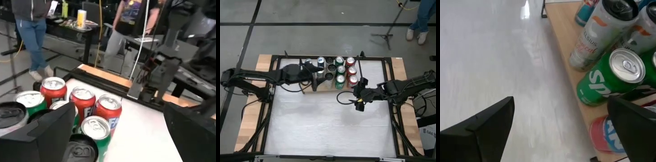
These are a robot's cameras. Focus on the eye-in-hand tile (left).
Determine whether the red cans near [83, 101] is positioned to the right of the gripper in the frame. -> Nope.
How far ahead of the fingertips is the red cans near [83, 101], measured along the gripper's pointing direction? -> Roughly 198 mm.
